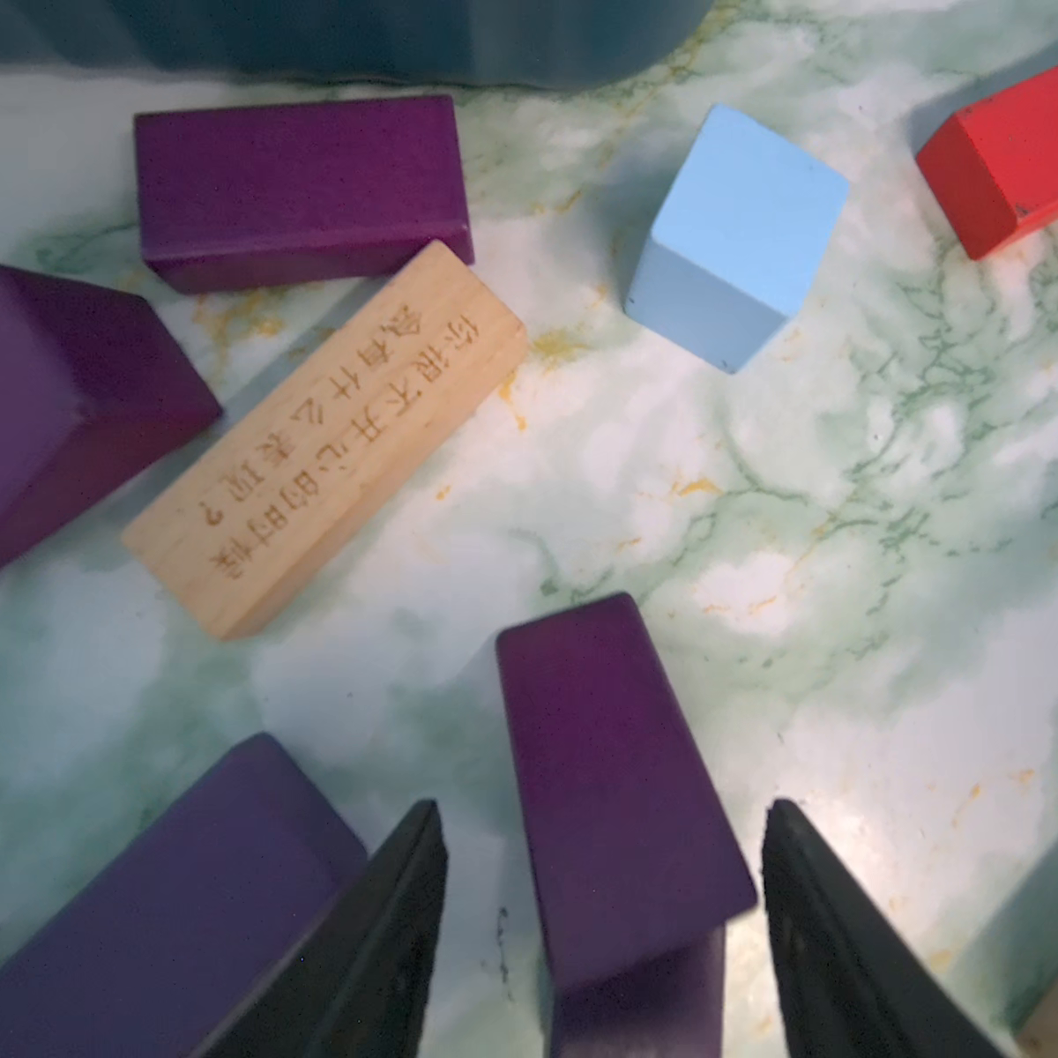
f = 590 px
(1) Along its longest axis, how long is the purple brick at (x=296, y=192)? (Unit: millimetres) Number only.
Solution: 60
